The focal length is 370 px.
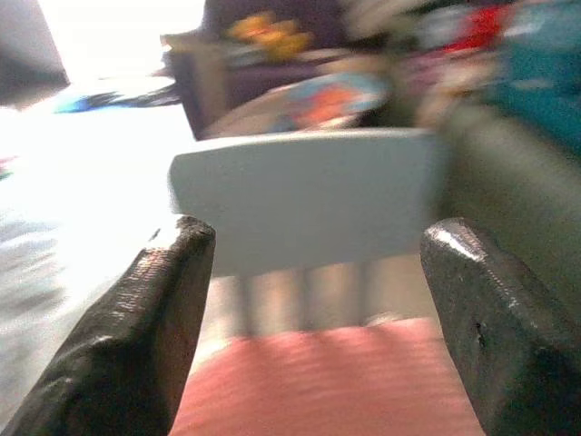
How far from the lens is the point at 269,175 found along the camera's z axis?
18.73 inches

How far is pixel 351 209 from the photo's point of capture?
51.4 centimetres

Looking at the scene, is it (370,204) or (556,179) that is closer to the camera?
(370,204)

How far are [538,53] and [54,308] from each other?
1.434m

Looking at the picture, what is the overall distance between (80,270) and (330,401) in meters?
0.973

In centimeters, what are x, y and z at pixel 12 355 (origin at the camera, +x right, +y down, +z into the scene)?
(-69.5, 34.0, 90.5)

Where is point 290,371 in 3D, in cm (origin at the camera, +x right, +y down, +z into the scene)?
(-0.7, 20.8, 50.0)

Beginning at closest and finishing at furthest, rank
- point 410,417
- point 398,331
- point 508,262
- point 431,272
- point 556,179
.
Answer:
point 508,262
point 431,272
point 410,417
point 398,331
point 556,179

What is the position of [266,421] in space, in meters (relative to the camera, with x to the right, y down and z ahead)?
(-0.035, 0.250, 0.451)

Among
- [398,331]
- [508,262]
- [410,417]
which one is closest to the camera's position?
[508,262]

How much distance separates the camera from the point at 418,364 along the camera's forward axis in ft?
1.698

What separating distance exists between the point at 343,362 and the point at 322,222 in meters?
0.195

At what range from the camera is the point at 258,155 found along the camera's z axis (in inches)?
18.29

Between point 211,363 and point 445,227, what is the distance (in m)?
0.485

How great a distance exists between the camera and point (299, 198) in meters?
0.494

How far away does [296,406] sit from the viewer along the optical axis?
1.525 ft

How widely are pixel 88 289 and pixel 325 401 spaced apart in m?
0.879

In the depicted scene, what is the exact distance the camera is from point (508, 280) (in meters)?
0.070

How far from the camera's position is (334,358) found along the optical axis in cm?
51.6

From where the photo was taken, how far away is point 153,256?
0.076 metres

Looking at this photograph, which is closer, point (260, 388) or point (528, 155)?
point (260, 388)

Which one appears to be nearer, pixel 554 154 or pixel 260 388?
pixel 260 388

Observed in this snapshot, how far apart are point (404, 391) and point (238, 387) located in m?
0.217
